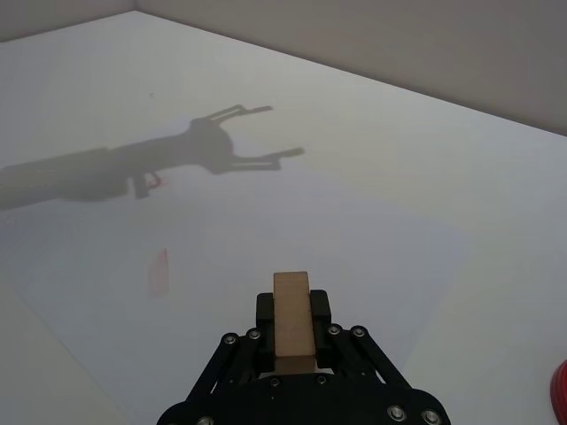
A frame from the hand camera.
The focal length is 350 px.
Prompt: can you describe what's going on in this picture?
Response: a black robot gripper is holding a tan block over a white surface. the shadow of an arm and its gripper stretches across the upper left, and part of something red and rounded shows at the right edge. there are a few faint reddish marks on the surface, and a plain pale wall behind it.

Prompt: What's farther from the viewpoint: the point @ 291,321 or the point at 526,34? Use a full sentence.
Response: Of the point @ 291,321 and the point at 526,34, the one with the larger depth is the point at 526,34.

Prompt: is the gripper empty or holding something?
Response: holding something

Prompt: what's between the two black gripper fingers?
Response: a light brown rectangular block, which looks like wood, is between them.

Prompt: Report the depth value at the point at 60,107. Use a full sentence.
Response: Relative to the camera, the point at 60,107 sits at a depth of 0.376 metres.

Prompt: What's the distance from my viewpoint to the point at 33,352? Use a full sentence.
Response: From the viewpoint of this photo, the point at 33,352 is 0.184 metres away.

